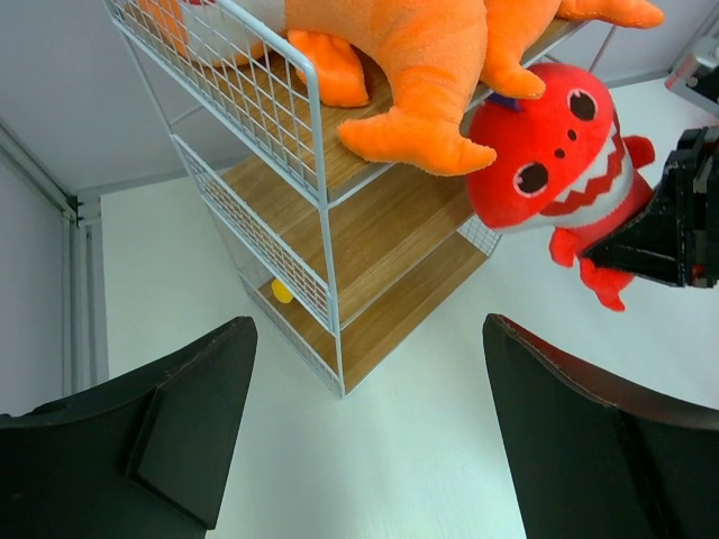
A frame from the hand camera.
(1) Distance from point column 579, row 218 to point column 542, row 334? In mm, please. Leave out the unit.
Solution: 332
(2) Based on this photo, what's the distance between point column 469, row 235 and point column 516, row 126? In mm, please. Leave out the unit.
Solution: 379
(3) Is the distance from the camera to point column 92, row 99 smaller than the distance from the camera to point column 579, row 218? Return a boolean.
Solution: False
(4) How far is point column 542, row 334 from where the picture was taken? In mm, please. Leave out the unit.
Solution: 609
(5) From point column 357, row 467, how far is point column 253, row 463? In mm, please. Leave out the unit.
Solution: 125
(6) What distance separates point column 469, row 235 from the camera? In mm, please. Leave out the unit.
Solution: 663
(7) Is the camera more than 1300 mm away from point column 253, row 463? Return a boolean.
Solution: False
(8) Which sits closer to the camera, point column 357, row 467 or point column 516, row 126, in this frame?
Solution: point column 516, row 126
